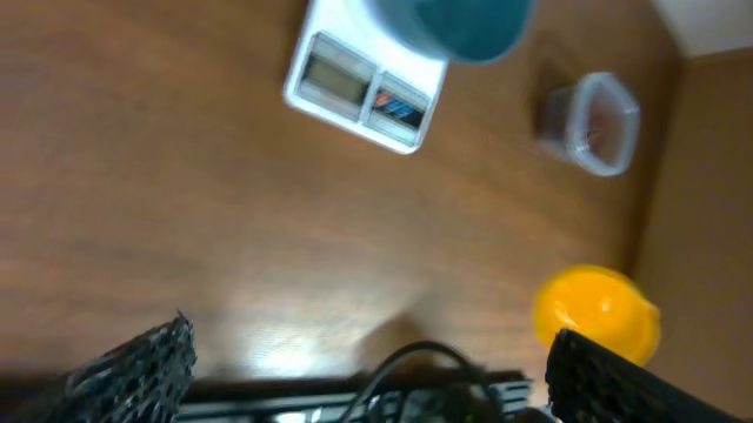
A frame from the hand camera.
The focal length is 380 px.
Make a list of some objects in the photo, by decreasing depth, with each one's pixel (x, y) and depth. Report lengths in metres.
- clear plastic container: [593, 123], 0.568 m
- white digital kitchen scale: [348, 71], 0.341 m
- yellow cup: [604, 306], 0.242 m

